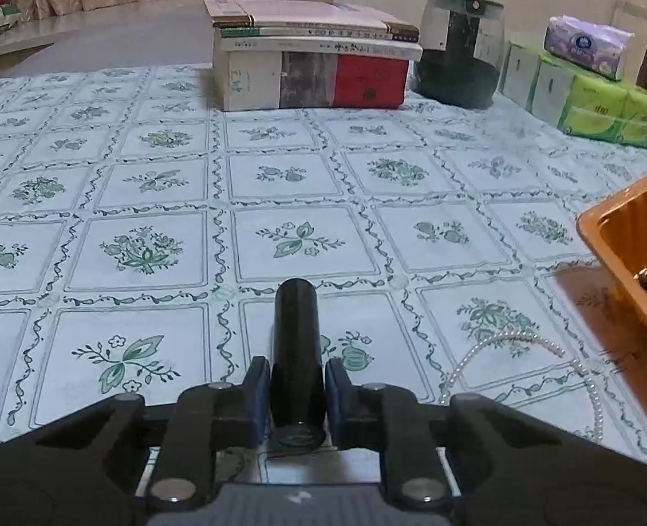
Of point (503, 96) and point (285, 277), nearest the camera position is point (285, 277).
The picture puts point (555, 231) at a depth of 30.1cm.
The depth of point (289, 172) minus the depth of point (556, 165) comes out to -6.6cm.
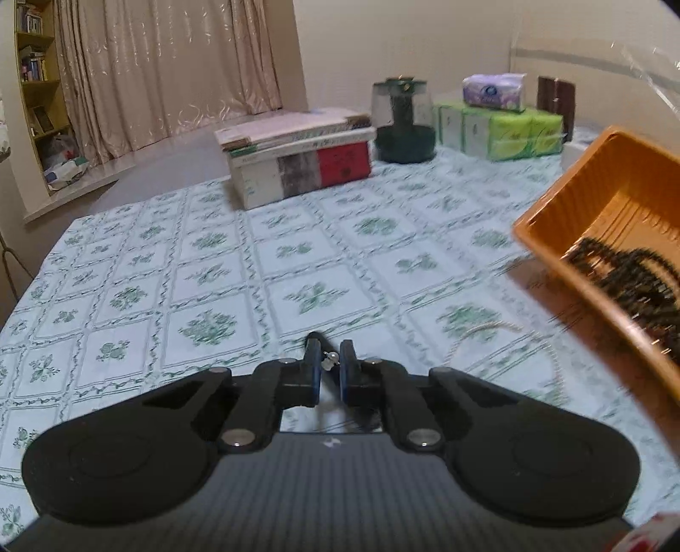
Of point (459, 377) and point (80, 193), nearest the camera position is point (459, 377).
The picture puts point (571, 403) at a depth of 14.6cm.
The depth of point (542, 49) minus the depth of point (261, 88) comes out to -57.4cm.
